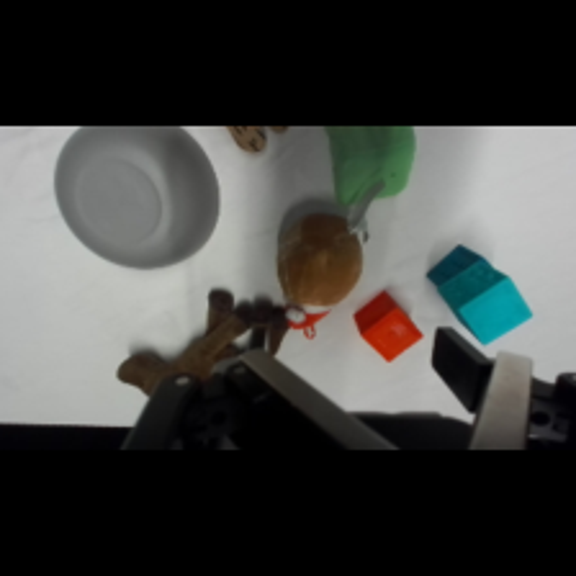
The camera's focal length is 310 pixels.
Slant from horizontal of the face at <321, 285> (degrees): 17
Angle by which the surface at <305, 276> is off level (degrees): 24
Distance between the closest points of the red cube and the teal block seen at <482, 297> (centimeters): 4.2
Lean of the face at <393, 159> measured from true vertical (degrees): 82
